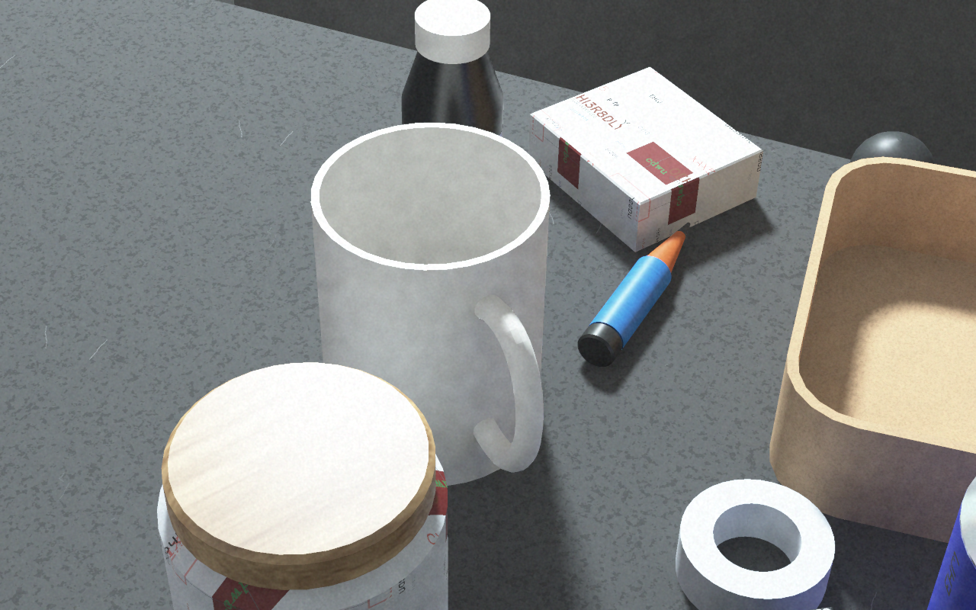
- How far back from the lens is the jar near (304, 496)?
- About 0.451 meters
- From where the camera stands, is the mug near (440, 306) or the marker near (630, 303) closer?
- The mug
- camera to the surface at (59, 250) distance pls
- About 0.720 meters
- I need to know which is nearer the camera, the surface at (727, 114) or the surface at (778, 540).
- The surface at (778, 540)
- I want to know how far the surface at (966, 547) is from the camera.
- About 0.463 meters
